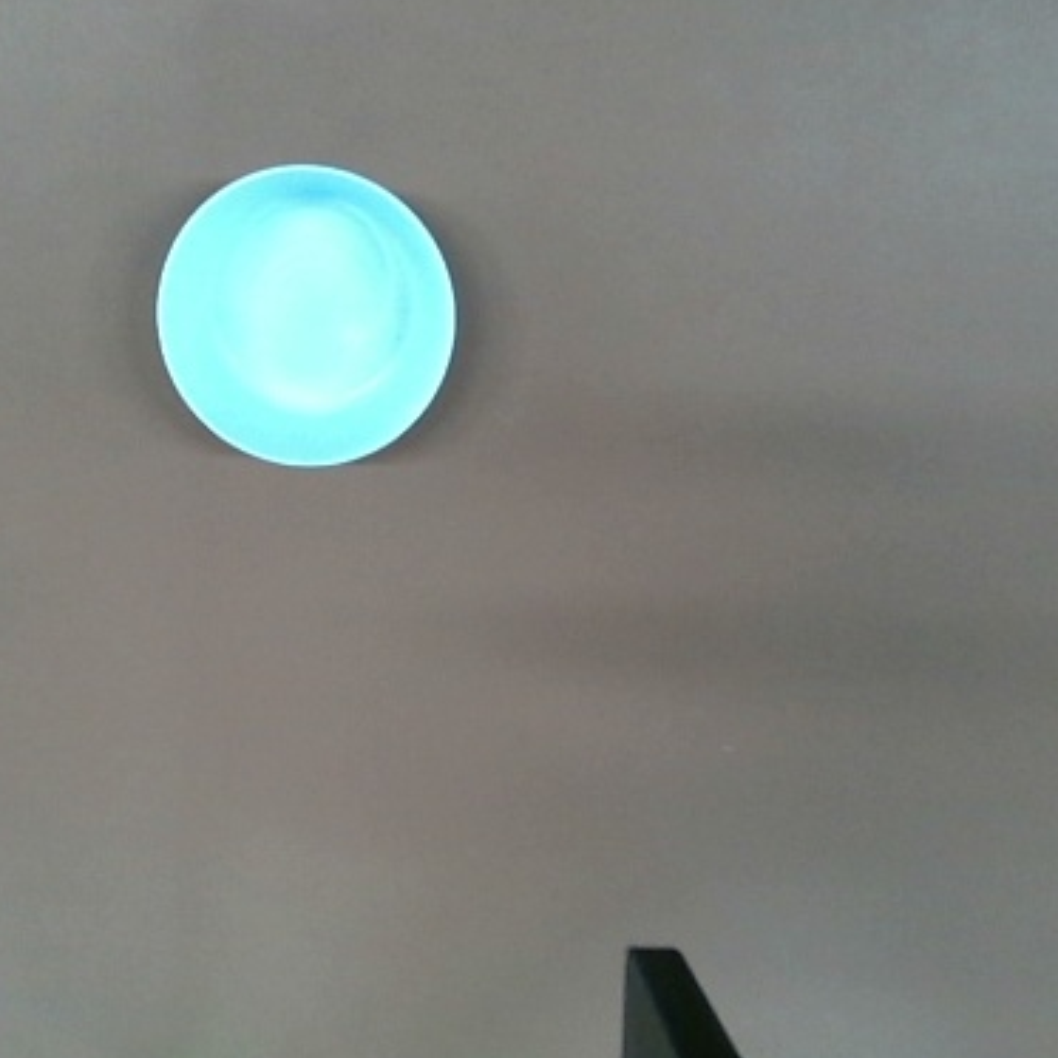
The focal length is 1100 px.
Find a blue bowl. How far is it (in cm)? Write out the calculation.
Position in the image: (310, 313)
Endpoints: (154, 316), (458, 316)
Apparent span = 458 - 154 = 304 px
Physical span ≈ 12.2 cm
Distance = focal length × physical span / apparent span = 1100 × 12.2 / 304 = 44.1 cm
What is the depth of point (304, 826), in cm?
57.3
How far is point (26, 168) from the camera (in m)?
0.457
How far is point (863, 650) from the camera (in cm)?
53.6
